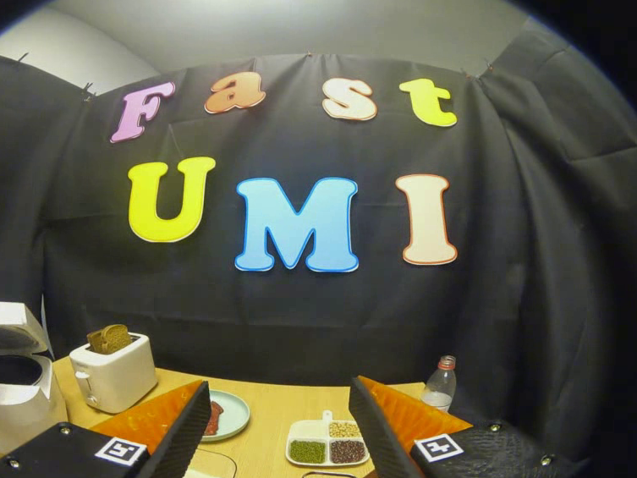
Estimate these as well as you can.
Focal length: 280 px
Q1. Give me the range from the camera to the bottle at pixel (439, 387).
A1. 368mm

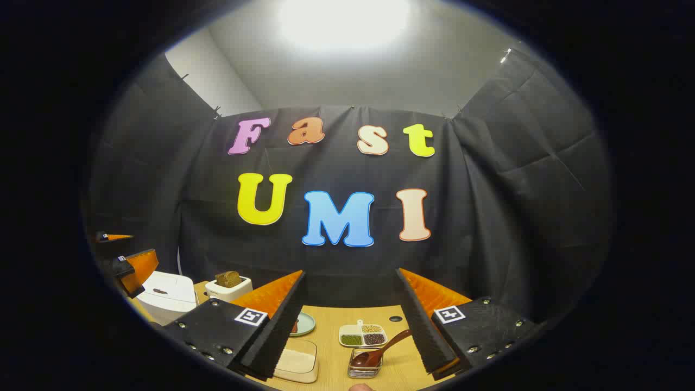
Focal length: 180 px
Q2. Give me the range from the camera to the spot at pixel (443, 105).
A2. 1767mm

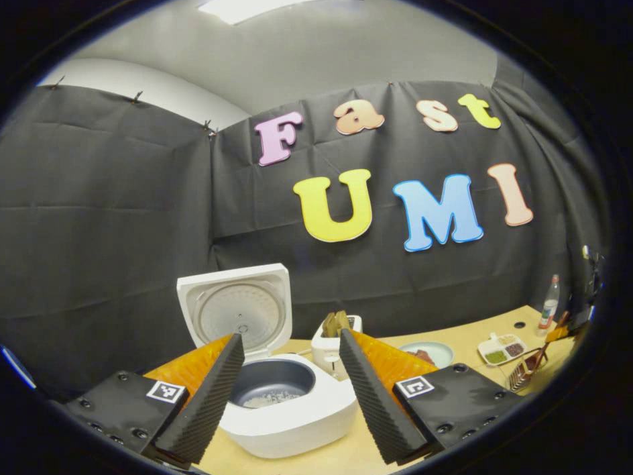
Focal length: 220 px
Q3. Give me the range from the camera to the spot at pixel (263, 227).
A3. 989mm

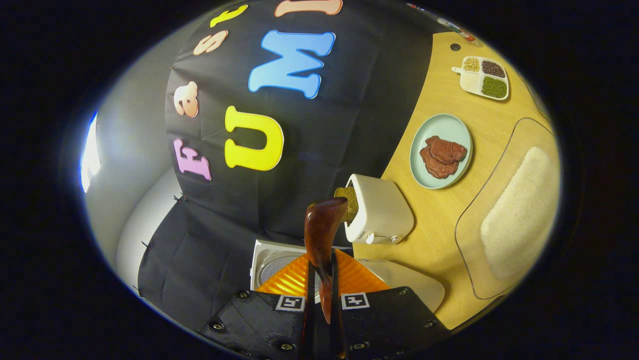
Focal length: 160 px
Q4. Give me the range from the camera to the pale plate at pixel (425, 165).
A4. 347mm

